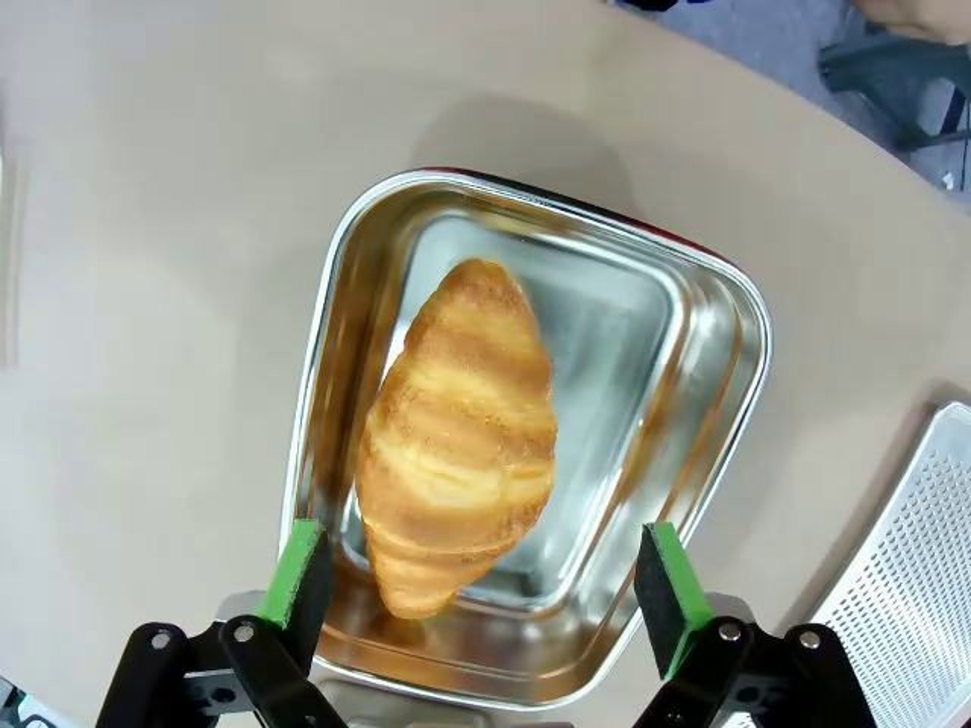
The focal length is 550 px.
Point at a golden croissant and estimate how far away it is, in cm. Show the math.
Location: (457, 469)
Edge pixels: (361, 439), (554, 439)
Size in the image = 554 - 361 = 193 px
Actual size ~ 6.3 cm
Distance from the camera = focal length * actual size / size in the image = 550 * 6.3 / 193 = 18.0 cm
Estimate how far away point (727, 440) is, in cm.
15.5
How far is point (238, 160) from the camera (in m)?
0.180
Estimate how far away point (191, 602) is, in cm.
25.6
